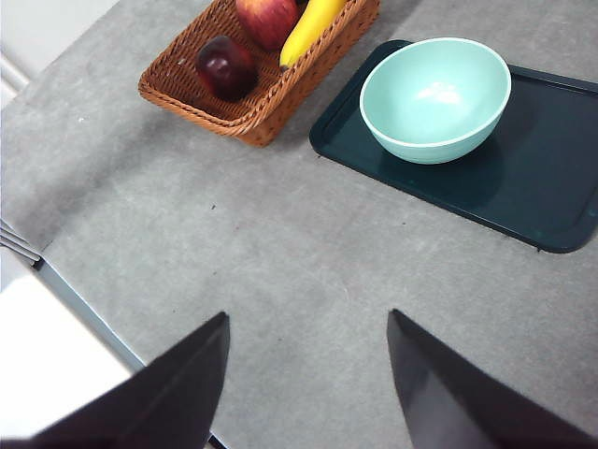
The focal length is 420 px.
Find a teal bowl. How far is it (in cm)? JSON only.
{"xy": [434, 98], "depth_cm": 40.4}
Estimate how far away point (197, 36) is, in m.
0.511
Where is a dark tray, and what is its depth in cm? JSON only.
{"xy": [526, 184], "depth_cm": 34.4}
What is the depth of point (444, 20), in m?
0.473
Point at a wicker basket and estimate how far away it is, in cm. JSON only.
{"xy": [169, 83], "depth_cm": 50.6}
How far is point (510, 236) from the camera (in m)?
0.331
